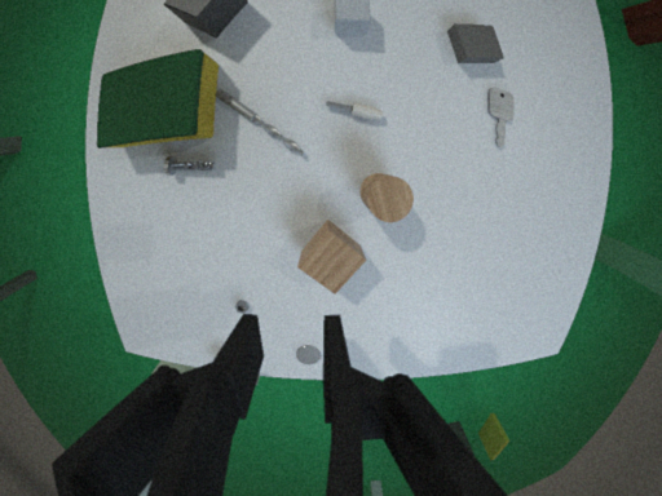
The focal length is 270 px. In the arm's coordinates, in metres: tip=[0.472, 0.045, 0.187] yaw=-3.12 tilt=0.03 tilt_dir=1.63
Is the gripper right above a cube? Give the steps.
Cube: at (331, 257)
Where the gripper would land: (305, 264)
Offset right in the picture ~ 0.019 m
Offset up in the picture ~ 0.017 m
Picture right, in the arm's axes = (cos(yaw), sin(yaw)) = (cos(-3.12), sin(-3.12)) = (-1.000, -0.022)
Picture up, in the arm's axes = (-sin(yaw), cos(yaw)) = (0.022, -1.000)
Move = offset right * picture right + offset up * picture up = 0.019 * (-1.000, -0.022) + 0.017 * (0.022, -1.000) = (-0.019, -0.017) m
Target = tip + move = (0.472, 0.045) + (-0.019, -0.017) = (0.453, 0.028) m
Length of the move = sqrt((-0.019)**2 + (-0.017)**2) = 0.025 m
Lined up (within 0.02 m)? 0.025 >= 0.02, so no
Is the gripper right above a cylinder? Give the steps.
Cylinder: at (387, 196)
Where the gripper would land: (305, 264)
Offset right in the picture ~ 0.050 m
Offset up in the picture ~ 0.055 m
Picture right, in the arm's axes = (cos(yaw), sin(yaw)) = (cos(-3.12), sin(-3.12)) = (-1.000, -0.022)
Picture up, in the arm's axes = (-sin(yaw), cos(yaw)) = (0.022, -1.000)
Move = offset right * picture right + offset up * picture up = 0.050 * (-1.000, -0.022) + 0.055 * (0.022, -1.000) = (-0.049, -0.056) m
Target = tip + move = (0.472, 0.045) + (-0.049, -0.056) = (0.423, -0.011) m
Length of the move = sqrt((-0.049)**2 + (-0.056)**2) = 0.074 m
Lined up (within 0.02 m)? 0.074 >= 0.02, so no
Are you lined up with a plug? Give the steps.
Plug: at (358, 110)
Where the gripper would land: (305, 264)
Offset right in the picture ~ 0.038 m
Offset up in the picture ~ 0.108 m
Picture right, in the arm's axes = (cos(yaw), sin(yaw)) = (cos(-3.12), sin(-3.12)) = (-1.000, -0.022)
Picture up, in the arm's axes = (-sin(yaw), cos(yaw)) = (0.022, -1.000)
Move = offset right * picture right + offset up * picture up = 0.038 * (-1.000, -0.022) + 0.108 * (0.022, -1.000) = (-0.036, -0.109) m
Target = tip + move = (0.472, 0.045) + (-0.036, -0.109) = (0.436, -0.064) m
Length of the move = sqrt((-0.036)**2 + (-0.109)**2) = 0.115 m
Lined up (within 0.02 m)? 0.115 >= 0.02, so no
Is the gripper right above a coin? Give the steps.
Coin: at (308, 354)
Where the gripper would land: (305, 264)
Offset right in the picture ~ -0.002 m
Offset up in the picture ~ -0.085 m
Picture right, in the arm's axes = (cos(yaw), sin(yaw)) = (cos(-3.12), sin(-3.12)) = (-1.000, -0.022)
Picture up, in the arm's axes = (-sin(yaw), cos(yaw)) = (0.022, -1.000)
Move = offset right * picture right + offset up * picture up = -0.002 * (-1.000, -0.022) + (-0.085) * (0.022, -1.000) = (0.000, 0.085) m
Target = tip + move = (0.472, 0.045) + (0.000, 0.085) = (0.472, 0.130) m
Length of the move = sqrt(0.000**2 + 0.085**2) = 0.085 m
Lined up (within 0.02 m)? 0.085 >= 0.02, so no
